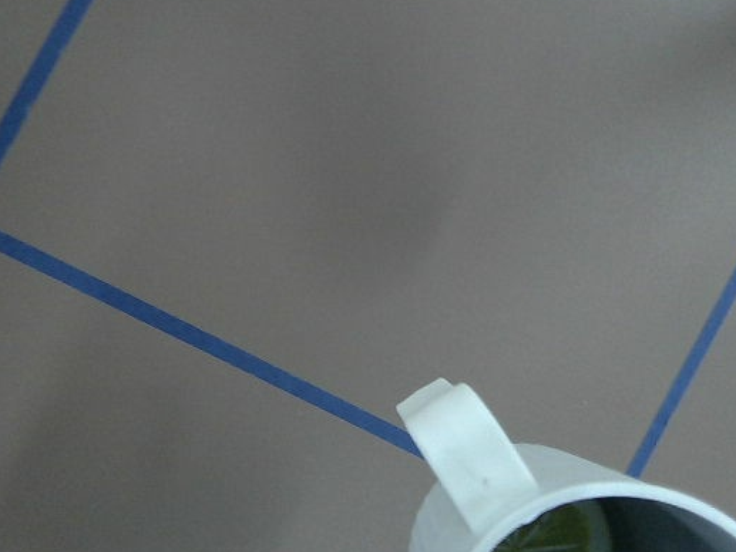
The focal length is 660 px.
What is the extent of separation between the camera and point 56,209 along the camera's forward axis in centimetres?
34.2

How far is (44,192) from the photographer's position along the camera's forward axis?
34.0 centimetres

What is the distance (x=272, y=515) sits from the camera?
36.7cm

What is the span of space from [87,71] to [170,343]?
14.4 centimetres

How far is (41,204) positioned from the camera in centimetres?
34.1

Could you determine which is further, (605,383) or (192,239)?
(605,383)

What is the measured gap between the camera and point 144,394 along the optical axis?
0.353 metres

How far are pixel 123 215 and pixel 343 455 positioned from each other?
175 millimetres

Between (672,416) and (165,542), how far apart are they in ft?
0.994

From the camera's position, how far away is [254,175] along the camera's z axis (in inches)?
13.91

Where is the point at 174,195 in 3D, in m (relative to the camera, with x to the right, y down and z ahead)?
(-0.101, -0.042, 0.349)

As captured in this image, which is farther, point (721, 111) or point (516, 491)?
point (721, 111)

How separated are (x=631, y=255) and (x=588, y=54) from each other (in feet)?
0.385

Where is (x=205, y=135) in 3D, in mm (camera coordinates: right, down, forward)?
(-84, -73, 349)

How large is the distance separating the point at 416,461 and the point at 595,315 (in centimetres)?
13.5

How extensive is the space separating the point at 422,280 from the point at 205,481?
16.1 cm

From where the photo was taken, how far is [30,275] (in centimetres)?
34.2

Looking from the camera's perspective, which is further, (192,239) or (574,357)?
(574,357)

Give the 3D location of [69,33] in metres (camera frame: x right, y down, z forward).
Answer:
(-0.149, -0.121, 0.337)

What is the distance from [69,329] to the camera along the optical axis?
1.136 ft

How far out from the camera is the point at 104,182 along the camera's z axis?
0.344 meters

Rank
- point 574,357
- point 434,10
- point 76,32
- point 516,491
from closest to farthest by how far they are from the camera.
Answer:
point 516,491
point 76,32
point 434,10
point 574,357

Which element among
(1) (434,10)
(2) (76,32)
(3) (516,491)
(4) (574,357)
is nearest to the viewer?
(3) (516,491)
